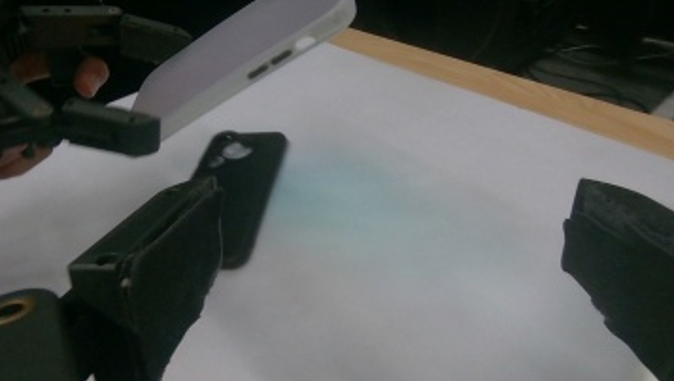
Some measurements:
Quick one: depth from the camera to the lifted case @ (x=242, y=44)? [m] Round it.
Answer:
approximately 0.20 m
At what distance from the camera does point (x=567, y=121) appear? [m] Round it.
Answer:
approximately 0.42 m
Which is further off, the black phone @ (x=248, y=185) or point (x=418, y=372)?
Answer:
the black phone @ (x=248, y=185)
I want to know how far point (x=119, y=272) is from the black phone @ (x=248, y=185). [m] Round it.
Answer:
approximately 0.30 m
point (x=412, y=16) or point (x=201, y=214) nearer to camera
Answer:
point (x=201, y=214)
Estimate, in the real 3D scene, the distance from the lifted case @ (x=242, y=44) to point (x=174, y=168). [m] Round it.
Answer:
approximately 0.24 m
